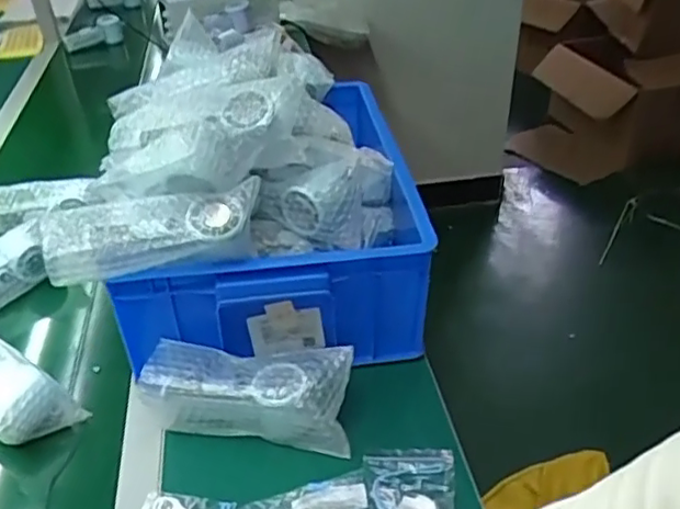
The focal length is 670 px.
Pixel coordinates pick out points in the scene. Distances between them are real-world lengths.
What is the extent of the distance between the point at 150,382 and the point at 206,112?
0.936 ft

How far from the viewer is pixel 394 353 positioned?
77.2 centimetres

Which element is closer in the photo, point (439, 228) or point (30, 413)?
point (30, 413)

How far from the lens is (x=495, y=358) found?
1764mm

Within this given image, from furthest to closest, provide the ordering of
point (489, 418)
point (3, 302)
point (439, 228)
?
point (439, 228), point (489, 418), point (3, 302)

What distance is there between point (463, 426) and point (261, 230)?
1126 mm

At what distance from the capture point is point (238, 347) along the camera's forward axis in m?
0.734

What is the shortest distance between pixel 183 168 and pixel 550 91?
85.04 inches

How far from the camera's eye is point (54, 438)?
2.352ft

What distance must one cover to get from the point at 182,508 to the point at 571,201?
79.16 inches

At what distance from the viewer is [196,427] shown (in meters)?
0.685

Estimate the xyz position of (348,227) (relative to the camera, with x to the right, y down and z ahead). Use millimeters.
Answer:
(9, -29, 710)

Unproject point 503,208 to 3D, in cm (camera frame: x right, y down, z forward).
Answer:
(57.4, -15.9, 233.7)

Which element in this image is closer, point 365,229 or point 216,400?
point 216,400

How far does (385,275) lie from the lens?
69.3cm

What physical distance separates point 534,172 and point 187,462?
2061 mm

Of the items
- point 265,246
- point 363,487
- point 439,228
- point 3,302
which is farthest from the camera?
point 439,228

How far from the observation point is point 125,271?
2.069 feet

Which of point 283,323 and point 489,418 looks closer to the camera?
point 283,323

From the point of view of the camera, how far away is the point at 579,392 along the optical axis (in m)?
1.762

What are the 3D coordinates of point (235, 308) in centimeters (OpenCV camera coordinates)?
(-11.1, 5.7, 70.6)

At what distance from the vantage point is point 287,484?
70.4 cm

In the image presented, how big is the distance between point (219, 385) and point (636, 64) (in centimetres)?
201.0
